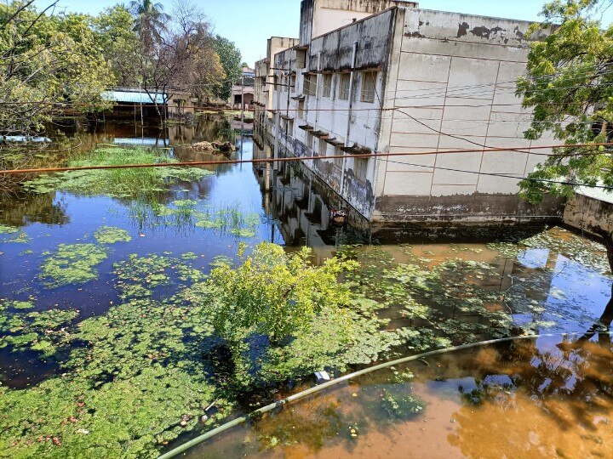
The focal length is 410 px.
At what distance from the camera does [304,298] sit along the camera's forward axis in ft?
19.5

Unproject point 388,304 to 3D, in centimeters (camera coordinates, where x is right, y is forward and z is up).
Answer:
(169, 847, -155)

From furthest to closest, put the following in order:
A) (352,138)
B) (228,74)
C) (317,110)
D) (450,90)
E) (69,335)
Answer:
(228,74)
(317,110)
(352,138)
(450,90)
(69,335)

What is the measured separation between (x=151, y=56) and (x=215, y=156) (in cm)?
1642

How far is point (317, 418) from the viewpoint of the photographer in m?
5.44

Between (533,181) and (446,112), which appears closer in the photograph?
(533,181)

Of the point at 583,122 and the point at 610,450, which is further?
the point at 583,122

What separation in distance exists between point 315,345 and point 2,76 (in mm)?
6589

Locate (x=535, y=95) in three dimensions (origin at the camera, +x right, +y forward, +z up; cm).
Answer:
(501, 898, 293)

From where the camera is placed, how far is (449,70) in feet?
40.8

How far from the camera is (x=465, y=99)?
41.8 feet

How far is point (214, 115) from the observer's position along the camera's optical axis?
47188mm

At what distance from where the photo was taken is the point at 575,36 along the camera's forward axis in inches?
326

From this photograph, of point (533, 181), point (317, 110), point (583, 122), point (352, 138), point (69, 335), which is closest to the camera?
point (69, 335)

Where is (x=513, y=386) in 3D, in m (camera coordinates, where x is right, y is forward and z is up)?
(3.19, 6.33, -2.42)

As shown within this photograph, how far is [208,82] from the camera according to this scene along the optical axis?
140 ft

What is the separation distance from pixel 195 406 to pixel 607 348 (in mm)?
7184

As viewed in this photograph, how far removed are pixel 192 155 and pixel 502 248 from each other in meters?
17.6

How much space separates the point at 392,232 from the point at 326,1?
14365 millimetres

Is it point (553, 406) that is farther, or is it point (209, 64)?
point (209, 64)

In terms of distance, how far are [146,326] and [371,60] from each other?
1055 cm

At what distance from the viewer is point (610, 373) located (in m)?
6.75

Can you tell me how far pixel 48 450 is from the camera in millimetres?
4617
